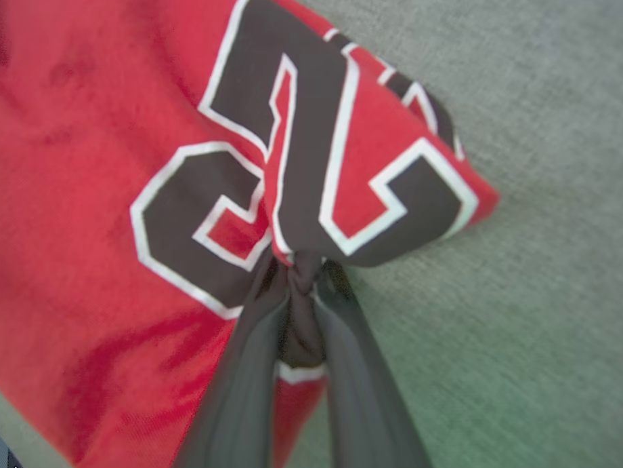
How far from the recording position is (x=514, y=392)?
8.9 cm

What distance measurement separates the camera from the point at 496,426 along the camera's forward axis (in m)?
0.089

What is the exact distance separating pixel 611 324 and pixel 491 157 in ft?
0.172

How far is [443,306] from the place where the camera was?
0.307 ft

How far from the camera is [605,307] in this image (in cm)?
8.6

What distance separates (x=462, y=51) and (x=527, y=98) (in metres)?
0.023

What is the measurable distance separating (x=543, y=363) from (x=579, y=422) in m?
0.017

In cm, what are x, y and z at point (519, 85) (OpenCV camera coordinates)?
(5.8, -4.2, 9.3)

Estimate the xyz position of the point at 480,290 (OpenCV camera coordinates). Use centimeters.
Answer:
(4.6, 1.5, 9.2)

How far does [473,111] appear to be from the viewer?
3.74 inches

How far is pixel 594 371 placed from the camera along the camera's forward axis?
85 millimetres

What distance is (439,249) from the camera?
0.309 ft

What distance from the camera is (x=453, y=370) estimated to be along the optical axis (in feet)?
0.302

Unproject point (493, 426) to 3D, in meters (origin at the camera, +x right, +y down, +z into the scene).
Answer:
(0.049, 0.051, 0.089)

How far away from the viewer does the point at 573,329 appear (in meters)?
0.087

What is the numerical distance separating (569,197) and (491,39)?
50mm

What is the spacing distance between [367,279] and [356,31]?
78 mm
